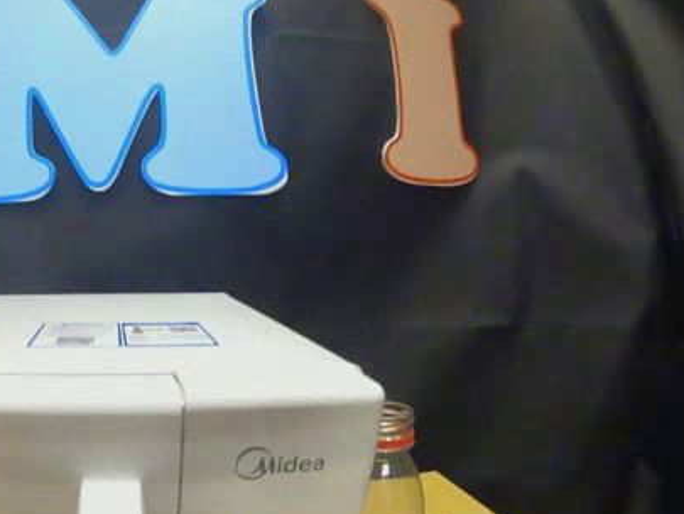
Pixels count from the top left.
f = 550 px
Estimate the camera's range to the spot at [389, 496]. A rough figure will do.
about 0.23 meters
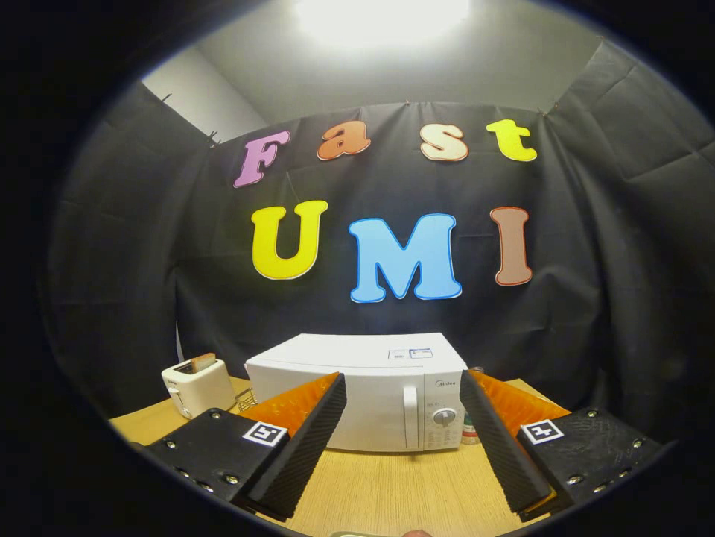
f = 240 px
Estimate the camera's range to the vertical door handle seen at [410, 416]. A rough figure will do.
about 0.32 meters
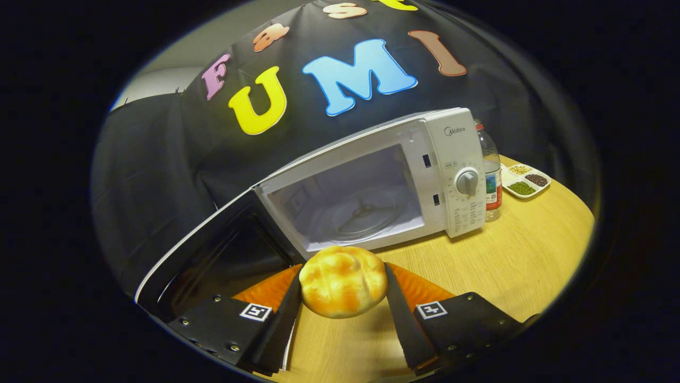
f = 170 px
Estimate the camera's range to the round bread roll seen at [343, 281]. A rough figure will do.
about 0.10 meters
